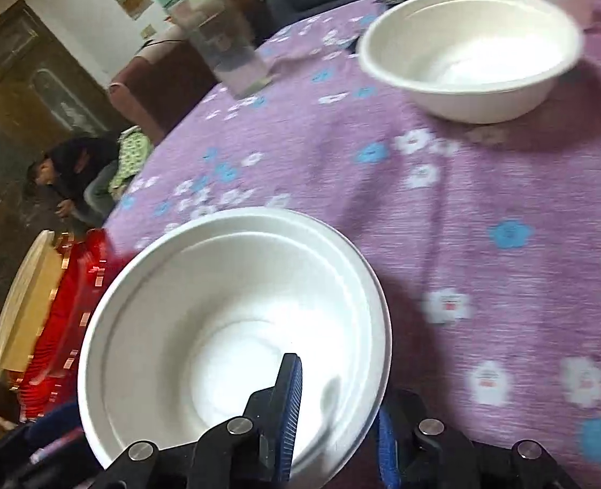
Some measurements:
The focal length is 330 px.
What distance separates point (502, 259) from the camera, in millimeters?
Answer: 120 mm
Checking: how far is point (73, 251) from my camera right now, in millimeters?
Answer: 231 mm
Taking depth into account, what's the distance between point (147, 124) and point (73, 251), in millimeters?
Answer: 1232 mm
